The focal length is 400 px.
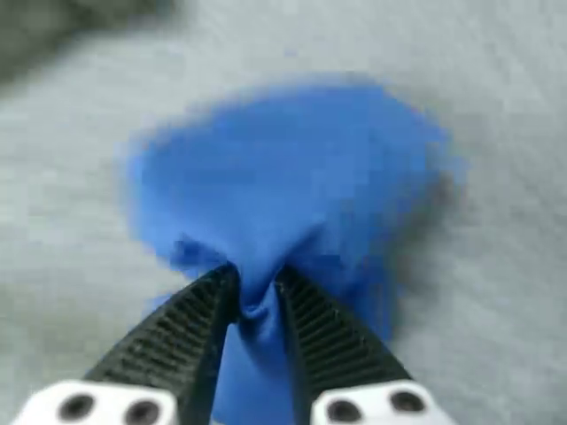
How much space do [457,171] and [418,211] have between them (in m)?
0.026

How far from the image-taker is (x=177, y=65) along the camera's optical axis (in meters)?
0.229

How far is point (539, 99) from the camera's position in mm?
187

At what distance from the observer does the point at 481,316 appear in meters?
0.196

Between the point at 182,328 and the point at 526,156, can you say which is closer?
the point at 182,328

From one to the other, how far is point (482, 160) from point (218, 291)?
0.147 metres

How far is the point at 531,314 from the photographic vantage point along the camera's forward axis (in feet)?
0.626

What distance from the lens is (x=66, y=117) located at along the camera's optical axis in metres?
0.247

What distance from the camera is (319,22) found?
209 mm

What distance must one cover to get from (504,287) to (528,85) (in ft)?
0.313

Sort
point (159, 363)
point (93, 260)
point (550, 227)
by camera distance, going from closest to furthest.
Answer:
1. point (159, 363)
2. point (550, 227)
3. point (93, 260)

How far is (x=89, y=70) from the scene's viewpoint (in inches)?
9.53

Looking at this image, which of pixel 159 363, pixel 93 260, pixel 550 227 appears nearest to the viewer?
pixel 159 363

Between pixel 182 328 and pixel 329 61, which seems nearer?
pixel 182 328

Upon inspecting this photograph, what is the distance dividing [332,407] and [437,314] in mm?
144

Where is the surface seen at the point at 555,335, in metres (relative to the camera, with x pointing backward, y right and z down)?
(-0.189, 0.130, 0.060)

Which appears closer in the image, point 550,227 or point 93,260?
point 550,227

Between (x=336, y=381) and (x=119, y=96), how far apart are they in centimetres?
21.3

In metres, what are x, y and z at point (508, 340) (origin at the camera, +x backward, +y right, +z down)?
(-0.193, 0.110, 0.064)

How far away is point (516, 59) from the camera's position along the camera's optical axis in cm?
18.9

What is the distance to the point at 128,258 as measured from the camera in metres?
0.239

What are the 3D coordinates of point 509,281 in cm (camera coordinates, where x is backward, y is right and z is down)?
(-19.2, 11.0, 3.5)

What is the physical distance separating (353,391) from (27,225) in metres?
0.249
